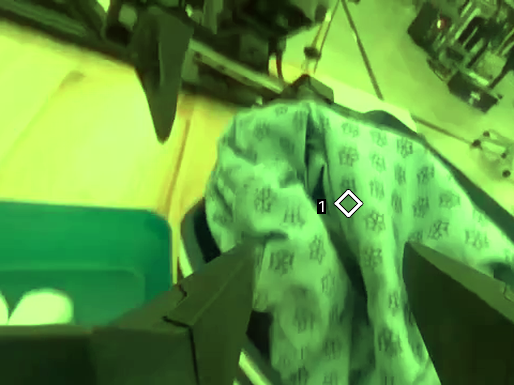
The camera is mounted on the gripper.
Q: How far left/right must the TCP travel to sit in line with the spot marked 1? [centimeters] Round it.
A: 1 centimetre right
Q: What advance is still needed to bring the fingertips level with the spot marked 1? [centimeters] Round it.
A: approx. 5 centimetres
